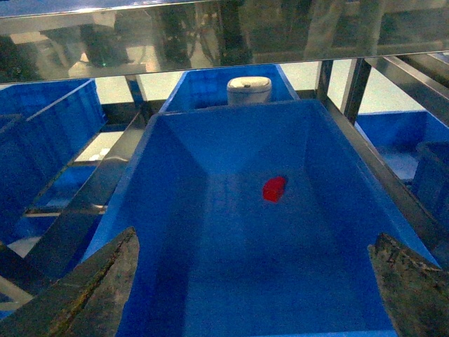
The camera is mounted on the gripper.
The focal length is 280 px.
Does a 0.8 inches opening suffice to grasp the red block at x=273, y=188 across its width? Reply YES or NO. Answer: NO
